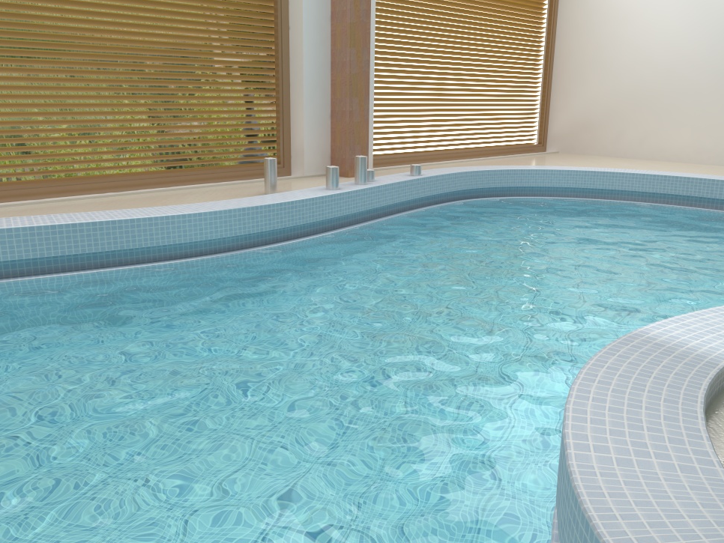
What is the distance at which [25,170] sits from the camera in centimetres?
1348

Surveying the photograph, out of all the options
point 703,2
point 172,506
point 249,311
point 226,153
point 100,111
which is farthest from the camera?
point 703,2

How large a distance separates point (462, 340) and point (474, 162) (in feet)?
20.1

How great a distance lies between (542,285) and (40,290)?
3.03 metres

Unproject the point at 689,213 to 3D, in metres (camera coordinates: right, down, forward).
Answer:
(3.40, -0.61, 6.86)

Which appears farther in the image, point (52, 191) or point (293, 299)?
point (52, 191)

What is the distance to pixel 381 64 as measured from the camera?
8.29 m

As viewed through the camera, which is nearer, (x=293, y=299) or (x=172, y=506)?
(x=172, y=506)

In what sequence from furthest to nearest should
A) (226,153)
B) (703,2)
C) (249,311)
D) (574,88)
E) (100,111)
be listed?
(574,88) → (703,2) → (226,153) → (100,111) → (249,311)

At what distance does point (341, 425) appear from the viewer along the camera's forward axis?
2381mm

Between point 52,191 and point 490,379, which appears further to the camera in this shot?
point 52,191

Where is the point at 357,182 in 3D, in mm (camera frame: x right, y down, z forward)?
(-44, -815, 6078)

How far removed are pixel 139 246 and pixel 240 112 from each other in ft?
9.79

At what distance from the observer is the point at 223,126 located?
272 inches

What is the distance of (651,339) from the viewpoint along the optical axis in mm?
2301

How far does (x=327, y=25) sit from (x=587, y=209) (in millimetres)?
3353

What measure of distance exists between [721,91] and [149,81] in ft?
24.2

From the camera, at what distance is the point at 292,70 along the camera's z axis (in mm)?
6985

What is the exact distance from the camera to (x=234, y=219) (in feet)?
15.7

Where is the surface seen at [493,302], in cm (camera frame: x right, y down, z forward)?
(76, 18, 381)

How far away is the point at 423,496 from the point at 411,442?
1.03 feet

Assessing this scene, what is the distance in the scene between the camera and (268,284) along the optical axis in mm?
4111

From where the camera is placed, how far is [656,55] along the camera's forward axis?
31.0 ft
